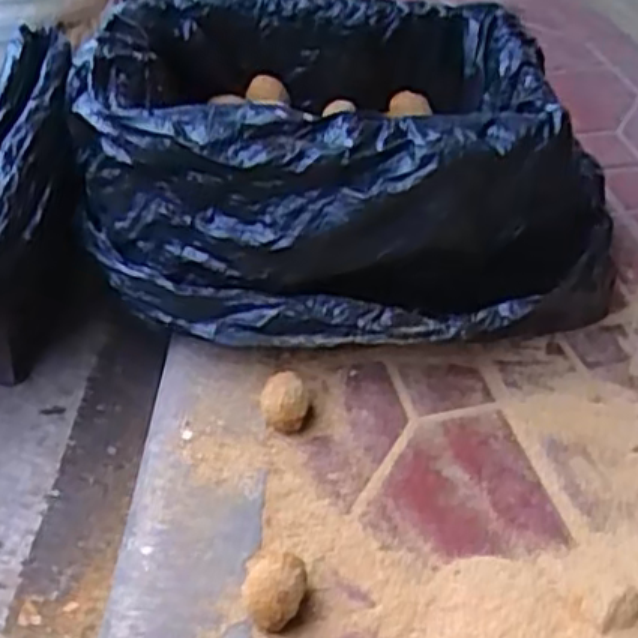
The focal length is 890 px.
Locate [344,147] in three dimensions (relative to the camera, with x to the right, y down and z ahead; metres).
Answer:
(0.025, -0.169, 0.874)

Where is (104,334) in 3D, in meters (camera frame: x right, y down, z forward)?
(-0.269, 0.019, 1.117)

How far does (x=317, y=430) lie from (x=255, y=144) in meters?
0.296

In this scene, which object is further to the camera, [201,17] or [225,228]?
[201,17]

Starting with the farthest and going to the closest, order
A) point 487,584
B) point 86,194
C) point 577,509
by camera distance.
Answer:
1. point 86,194
2. point 577,509
3. point 487,584

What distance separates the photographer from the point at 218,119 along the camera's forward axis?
2.848ft

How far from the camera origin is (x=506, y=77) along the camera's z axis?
3.557 ft

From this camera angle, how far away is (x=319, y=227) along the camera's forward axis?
0.917 meters

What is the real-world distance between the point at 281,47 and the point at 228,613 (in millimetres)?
698

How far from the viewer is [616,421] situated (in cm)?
97.1

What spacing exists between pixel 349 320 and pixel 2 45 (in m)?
0.513

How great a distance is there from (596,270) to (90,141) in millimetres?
552

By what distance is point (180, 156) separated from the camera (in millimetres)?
867

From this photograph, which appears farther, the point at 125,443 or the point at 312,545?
the point at 125,443

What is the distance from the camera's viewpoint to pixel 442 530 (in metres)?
0.847

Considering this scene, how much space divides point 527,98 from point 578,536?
0.497 metres

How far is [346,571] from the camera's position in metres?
0.805

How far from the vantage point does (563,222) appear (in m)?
0.939

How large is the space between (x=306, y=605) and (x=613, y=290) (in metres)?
0.560

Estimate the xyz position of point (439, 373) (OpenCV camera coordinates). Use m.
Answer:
(0.135, 0.061, 1.002)

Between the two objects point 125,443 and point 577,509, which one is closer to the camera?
point 577,509

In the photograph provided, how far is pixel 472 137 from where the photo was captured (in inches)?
34.98

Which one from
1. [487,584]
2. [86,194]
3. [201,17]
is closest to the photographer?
[487,584]
